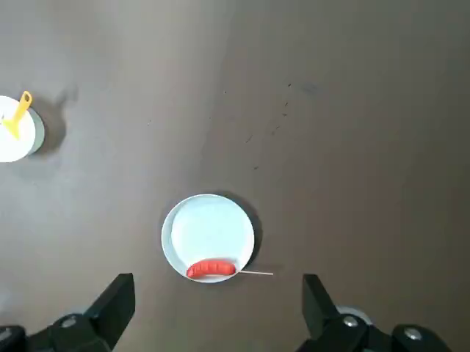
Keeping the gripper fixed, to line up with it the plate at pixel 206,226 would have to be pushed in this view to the right.
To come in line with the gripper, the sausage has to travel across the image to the right.
